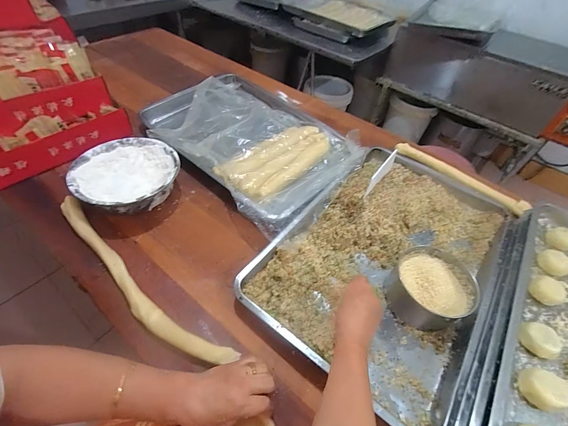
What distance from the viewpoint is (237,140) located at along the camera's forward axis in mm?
782

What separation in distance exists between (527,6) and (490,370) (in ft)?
6.747

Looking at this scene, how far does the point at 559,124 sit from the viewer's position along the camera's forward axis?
127.7 cm

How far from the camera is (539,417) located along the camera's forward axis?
0.395 m

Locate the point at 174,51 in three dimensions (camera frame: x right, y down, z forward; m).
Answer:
(-0.464, -0.685, 1.205)

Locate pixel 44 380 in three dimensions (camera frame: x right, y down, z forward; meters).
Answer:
(-0.277, 0.195, 0.330)

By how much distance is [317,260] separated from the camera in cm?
59.2

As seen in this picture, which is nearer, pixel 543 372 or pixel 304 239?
pixel 543 372

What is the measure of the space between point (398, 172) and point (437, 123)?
131.2 centimetres

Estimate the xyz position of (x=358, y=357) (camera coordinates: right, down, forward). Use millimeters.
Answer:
(97, 190, 372)

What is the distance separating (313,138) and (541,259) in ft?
1.956

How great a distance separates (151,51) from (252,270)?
1.095 meters

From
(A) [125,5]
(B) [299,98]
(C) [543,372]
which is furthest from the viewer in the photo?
(A) [125,5]

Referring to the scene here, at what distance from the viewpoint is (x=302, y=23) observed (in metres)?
1.576

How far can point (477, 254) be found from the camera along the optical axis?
0.646 metres

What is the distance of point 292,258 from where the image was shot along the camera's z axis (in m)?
0.578

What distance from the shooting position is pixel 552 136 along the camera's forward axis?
51.81 inches

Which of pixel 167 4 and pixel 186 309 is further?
pixel 167 4

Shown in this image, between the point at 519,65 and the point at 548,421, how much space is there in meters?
1.459

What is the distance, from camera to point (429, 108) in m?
1.690

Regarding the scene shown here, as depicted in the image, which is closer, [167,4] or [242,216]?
[242,216]

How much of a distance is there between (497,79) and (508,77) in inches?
1.71

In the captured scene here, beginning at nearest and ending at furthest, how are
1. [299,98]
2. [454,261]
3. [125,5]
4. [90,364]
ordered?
[90,364], [454,261], [299,98], [125,5]
